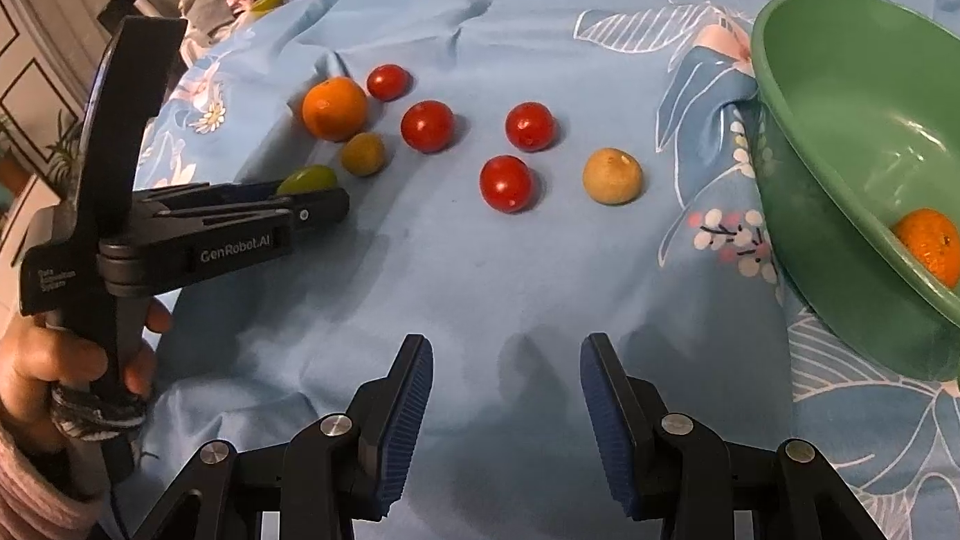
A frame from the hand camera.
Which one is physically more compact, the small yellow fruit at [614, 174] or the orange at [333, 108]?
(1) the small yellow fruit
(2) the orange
1

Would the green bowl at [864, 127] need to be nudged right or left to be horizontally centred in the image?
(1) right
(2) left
2

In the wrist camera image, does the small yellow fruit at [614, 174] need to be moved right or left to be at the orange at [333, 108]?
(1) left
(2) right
1

